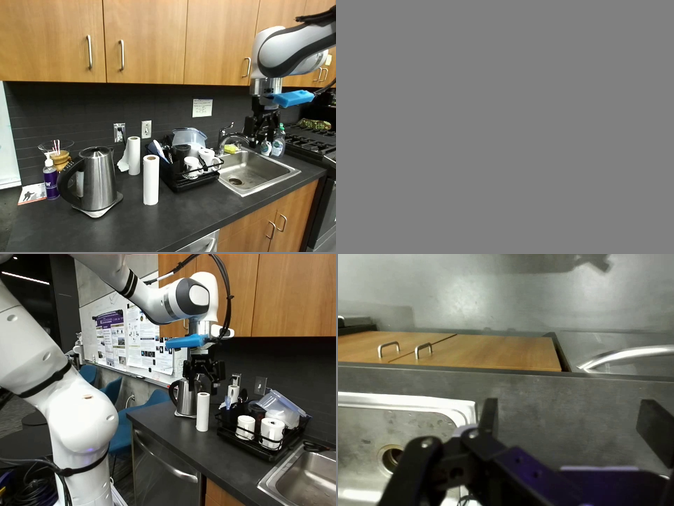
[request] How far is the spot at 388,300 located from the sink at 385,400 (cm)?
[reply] 105
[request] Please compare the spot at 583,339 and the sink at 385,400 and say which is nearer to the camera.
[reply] sink at 385,400
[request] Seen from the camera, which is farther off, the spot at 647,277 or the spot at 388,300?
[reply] spot at 388,300
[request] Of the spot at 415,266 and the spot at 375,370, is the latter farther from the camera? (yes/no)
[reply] No
